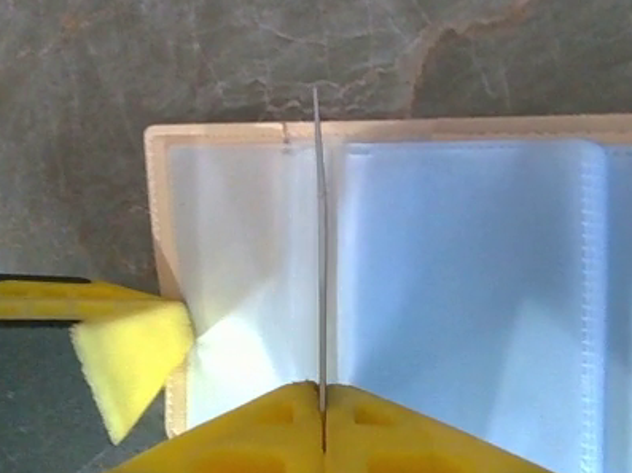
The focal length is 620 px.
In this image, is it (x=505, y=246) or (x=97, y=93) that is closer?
(x=505, y=246)

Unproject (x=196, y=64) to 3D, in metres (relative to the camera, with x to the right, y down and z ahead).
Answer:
(-0.037, -0.053, 0.190)

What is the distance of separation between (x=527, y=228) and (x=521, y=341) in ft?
0.071

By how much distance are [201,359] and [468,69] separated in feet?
0.385

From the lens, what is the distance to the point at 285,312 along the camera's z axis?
0.529 feet

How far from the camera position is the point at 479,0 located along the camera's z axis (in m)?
0.126

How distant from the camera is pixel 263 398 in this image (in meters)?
0.087

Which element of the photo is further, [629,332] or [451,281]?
[451,281]

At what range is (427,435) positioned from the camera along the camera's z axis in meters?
0.076

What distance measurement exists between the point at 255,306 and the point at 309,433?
0.093 meters

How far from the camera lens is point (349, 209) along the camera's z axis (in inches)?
5.63

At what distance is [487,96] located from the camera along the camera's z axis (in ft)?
0.416

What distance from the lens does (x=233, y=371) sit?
0.180m

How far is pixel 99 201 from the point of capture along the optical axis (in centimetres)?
23.7

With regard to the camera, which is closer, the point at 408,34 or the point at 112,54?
the point at 408,34

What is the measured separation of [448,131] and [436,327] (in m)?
0.042

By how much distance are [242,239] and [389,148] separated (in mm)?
55

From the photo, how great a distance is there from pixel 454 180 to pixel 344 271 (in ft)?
0.119

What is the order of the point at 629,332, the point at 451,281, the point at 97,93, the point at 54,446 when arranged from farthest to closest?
the point at 97,93 → the point at 54,446 → the point at 451,281 → the point at 629,332

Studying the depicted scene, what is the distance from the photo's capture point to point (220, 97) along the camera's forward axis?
0.604 feet

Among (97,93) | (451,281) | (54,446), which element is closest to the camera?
(451,281)

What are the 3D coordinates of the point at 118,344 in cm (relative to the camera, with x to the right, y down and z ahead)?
(-5.3, 2.9, 17.2)

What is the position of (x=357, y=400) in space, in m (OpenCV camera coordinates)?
(0.006, 0.022, 0.086)
